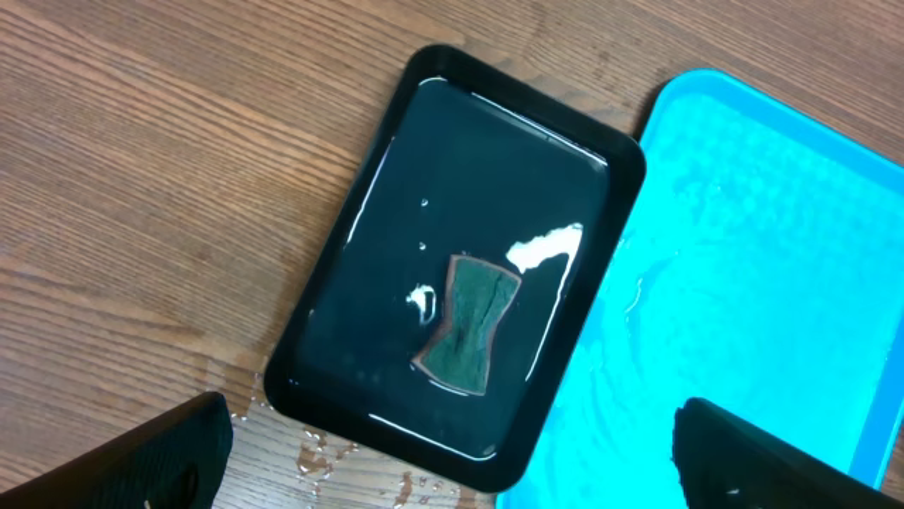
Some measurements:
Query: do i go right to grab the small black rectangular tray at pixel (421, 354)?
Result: No
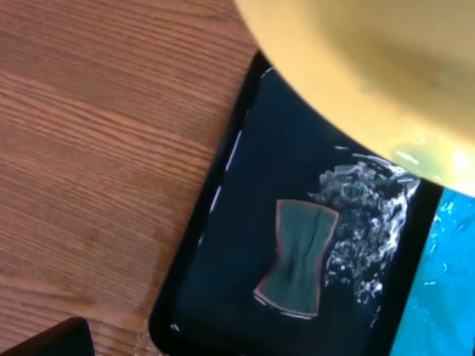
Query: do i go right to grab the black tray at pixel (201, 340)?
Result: No
